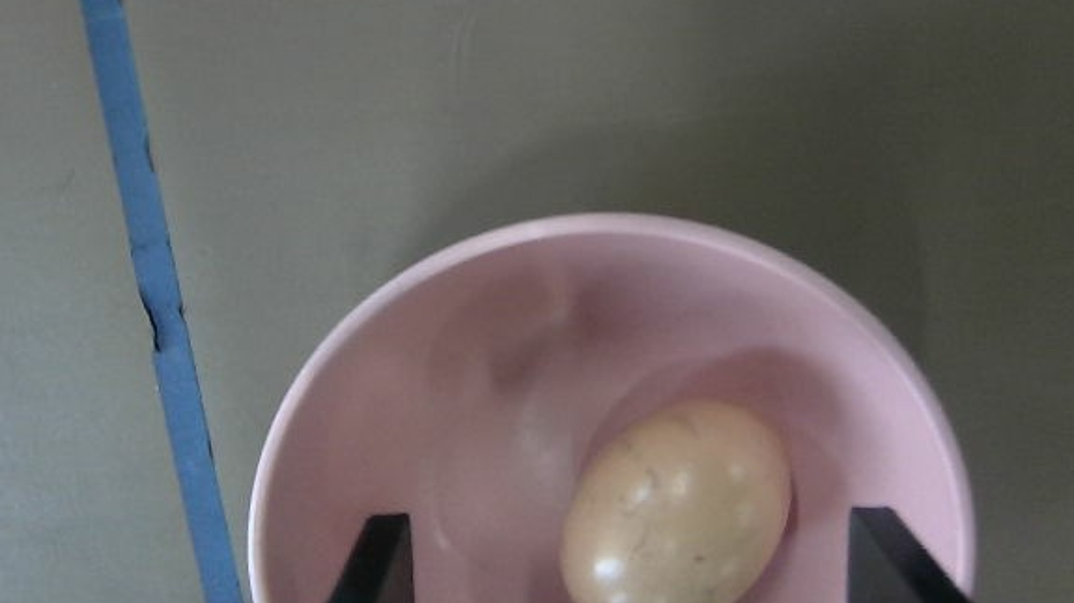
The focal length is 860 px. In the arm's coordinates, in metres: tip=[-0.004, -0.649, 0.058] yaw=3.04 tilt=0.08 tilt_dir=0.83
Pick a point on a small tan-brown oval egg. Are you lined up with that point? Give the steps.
Small tan-brown oval egg: pixel (675, 525)
Spot straight below the gripper: (621, 489)
Offset right in the image ~ 0.012 m
Offset up in the image ~ -0.006 m
Image right, in the arm's axes = (cos(yaw), sin(yaw)) = (cos(3.04), sin(3.04)) = (-0.995, 0.101)
Image up, in the arm's axes = (-sin(yaw), cos(yaw)) = (-0.101, -0.995)
Move = offset right * image right + offset up * image up = 0.012 * (-0.995, 0.101) + (-0.006) * (-0.101, -0.995) = (-0.011, 0.007) m
New position = tip + move = (-0.004, -0.649) + (-0.011, 0.007) = (-0.015, -0.642) m
Distance to move = sqrt((-0.011)**2 + 0.007**2) = 0.013 m
Lined up (within 0.02 m)? 0.013 < 0.02, so yes
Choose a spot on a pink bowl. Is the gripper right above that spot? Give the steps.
Pink bowl: pixel (460, 400)
Spot straight below the gripper: (621, 489)
Offset right in the image ~ -0.036 m
Offset up in the image ~ 0.014 m
Image right, in the arm's axes = (cos(yaw), sin(yaw)) = (cos(3.04), sin(3.04)) = (-0.995, 0.101)
Image up, in the arm's axes = (-sin(yaw), cos(yaw)) = (-0.101, -0.995)
Move = offset right * image right + offset up * image up = -0.036 * (-0.995, 0.101) + 0.014 * (-0.101, -0.995) = (0.034, -0.018) m
New position = tip + move = (-0.004, -0.649) + (0.034, -0.018) = (0.030, -0.667) m
Distance to move = sqrt(0.034**2 + (-0.018)**2) = 0.038 m
Lined up (within 0.02 m)? 0.038 >= 0.02, so no
